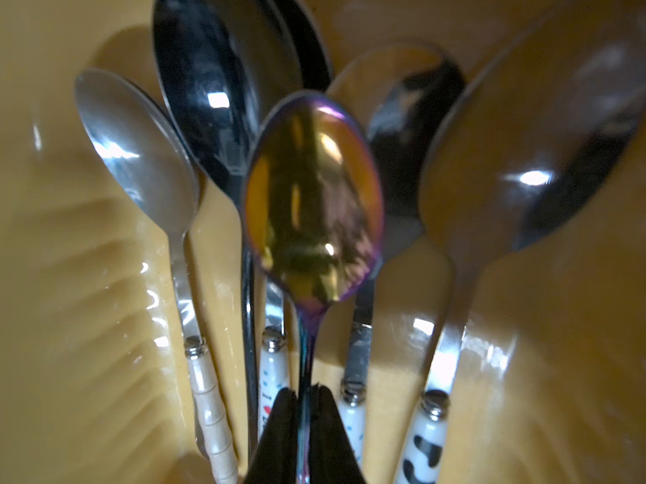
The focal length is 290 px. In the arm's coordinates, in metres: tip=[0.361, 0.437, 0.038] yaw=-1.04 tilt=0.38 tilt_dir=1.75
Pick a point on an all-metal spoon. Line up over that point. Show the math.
All-metal spoon: pixel (131, 132)
Going straight down, the gripper lands at: (315, 365)
Error right in the picture ~ -0.049 m
Error up in the picture ~ 0.076 m
Picture right, in the arm's axes = (cos(yaw), sin(yaw)) = (cos(-1.04), sin(-1.04)) = (0.506, -0.862)
Picture up, in the arm's axes = (-sin(yaw), cos(yaw)) = (0.862, 0.506)
Move = error right * picture right + error up * picture up = -0.049 * (0.506, -0.862) + 0.076 * (0.862, 0.506) = (0.041, 0.081) m
New position = tip + move = (0.361, 0.437) + (0.041, 0.081) = (0.402, 0.518) m
Length of the move = sqrt(0.041**2 + 0.081**2) = 0.091 m
Lined up before the move (within 0.02 m)? 0.091 >= 0.02, so no
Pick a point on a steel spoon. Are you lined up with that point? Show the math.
Steel spoon: pixel (397, 87)
Going straight down, the gripper lands at: (315, 365)
Error right in the picture ~ 0.020 m
Error up in the picture ~ 0.086 m
Picture right, in the arm's axes = (cos(yaw), sin(yaw)) = (cos(-1.04), sin(-1.04)) = (0.506, -0.862)
Picture up, in the arm's axes = (-sin(yaw), cos(yaw)) = (0.862, 0.506)
Move = error right * picture right + error up * picture up = 0.020 * (0.506, -0.862) + 0.086 * (0.862, 0.506) = (0.084, 0.026) m
New position = tip + move = (0.361, 0.437) + (0.084, 0.026) = (0.445, 0.463) m
Length of the move = sqrt(0.084**2 + 0.026**2) = 0.088 m
Lined up (within 0.02 m)? 0.088 >= 0.02, so no
